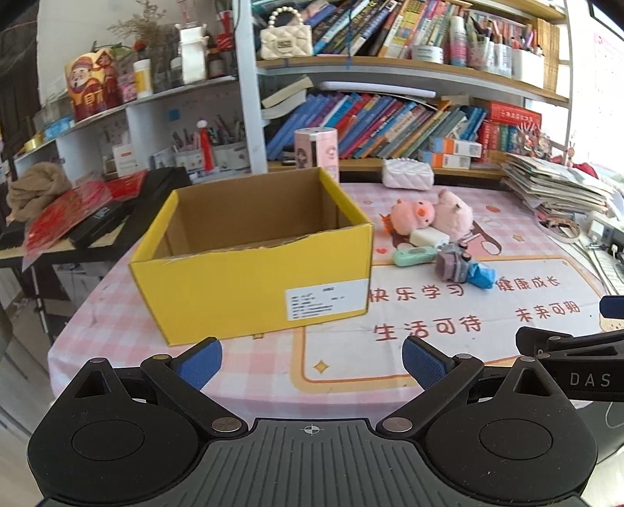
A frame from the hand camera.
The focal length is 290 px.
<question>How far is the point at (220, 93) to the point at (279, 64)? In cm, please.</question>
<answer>38.7 cm.</answer>
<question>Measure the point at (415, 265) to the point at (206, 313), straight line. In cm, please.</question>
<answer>29.2 cm.</answer>
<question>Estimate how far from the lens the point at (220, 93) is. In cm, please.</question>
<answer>84.0 cm.</answer>
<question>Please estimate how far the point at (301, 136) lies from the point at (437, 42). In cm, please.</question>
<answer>50.7 cm.</answer>
